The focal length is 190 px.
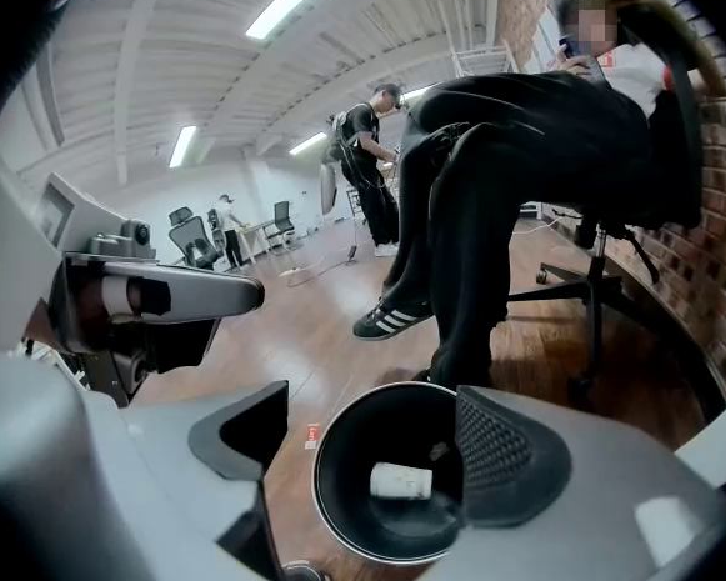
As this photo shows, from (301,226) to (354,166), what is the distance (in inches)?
156.57

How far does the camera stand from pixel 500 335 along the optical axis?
0.532m

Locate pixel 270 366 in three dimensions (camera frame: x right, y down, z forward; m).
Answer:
(-0.407, 0.330, 0.752)

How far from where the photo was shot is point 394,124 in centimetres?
362.9

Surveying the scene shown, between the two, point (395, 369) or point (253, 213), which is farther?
point (253, 213)

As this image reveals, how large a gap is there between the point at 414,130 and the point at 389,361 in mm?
619

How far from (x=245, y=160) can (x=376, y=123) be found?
13.390ft

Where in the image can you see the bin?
(339, 434)

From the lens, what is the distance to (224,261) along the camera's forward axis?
3.186 metres

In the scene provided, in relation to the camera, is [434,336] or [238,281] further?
[434,336]

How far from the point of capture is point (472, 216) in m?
0.237

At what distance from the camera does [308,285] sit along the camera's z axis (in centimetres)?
150.0

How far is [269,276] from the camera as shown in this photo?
214.6 cm

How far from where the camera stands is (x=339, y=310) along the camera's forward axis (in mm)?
1008

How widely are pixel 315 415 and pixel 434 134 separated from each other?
0.715 m

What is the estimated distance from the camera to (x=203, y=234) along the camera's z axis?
2.099 m

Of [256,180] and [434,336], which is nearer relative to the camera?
[434,336]

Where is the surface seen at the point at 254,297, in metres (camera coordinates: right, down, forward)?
(-0.075, 0.005, 0.122)
